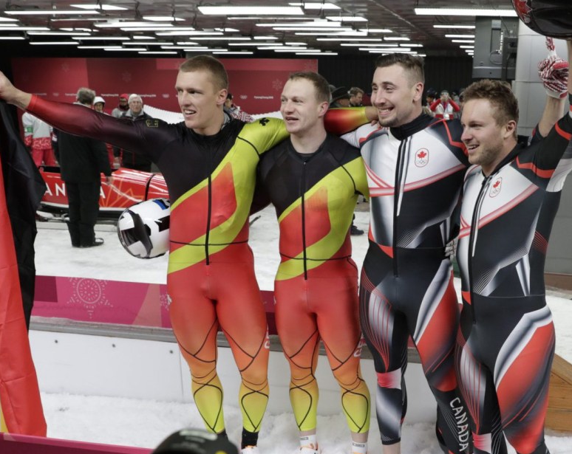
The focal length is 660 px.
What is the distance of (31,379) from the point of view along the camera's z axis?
2821 mm

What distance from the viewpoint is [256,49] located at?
87.9ft

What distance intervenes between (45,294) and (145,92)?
51.8 ft

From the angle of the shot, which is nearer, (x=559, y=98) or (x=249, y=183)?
(x=559, y=98)

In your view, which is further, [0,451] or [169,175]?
[169,175]

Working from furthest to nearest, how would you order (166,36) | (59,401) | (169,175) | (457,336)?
(166,36) → (59,401) → (169,175) → (457,336)

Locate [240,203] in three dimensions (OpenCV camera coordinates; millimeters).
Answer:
(-202, -105, 2947)

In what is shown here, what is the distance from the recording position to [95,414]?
143 inches

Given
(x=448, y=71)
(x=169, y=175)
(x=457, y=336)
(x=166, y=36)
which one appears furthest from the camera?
(x=448, y=71)

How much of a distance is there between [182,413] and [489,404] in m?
1.85

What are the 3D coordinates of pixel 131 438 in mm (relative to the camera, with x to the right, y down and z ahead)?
(-790, 1085, 3379)

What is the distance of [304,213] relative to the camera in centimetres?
282

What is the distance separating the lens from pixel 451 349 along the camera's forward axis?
2649mm

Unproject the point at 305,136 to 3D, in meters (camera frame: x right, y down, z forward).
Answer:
(0.08, -0.39, 2.84)

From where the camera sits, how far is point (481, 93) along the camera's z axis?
7.64 ft

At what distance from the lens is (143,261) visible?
6857mm

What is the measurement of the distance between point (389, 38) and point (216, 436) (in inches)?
800

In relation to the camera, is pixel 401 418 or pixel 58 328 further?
pixel 58 328

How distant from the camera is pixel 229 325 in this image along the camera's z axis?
3.01 meters

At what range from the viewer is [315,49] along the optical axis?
83.7 ft

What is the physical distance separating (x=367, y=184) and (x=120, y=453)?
1540 millimetres

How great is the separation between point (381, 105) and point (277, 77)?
54.4 ft

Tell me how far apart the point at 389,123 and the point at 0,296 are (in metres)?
1.75
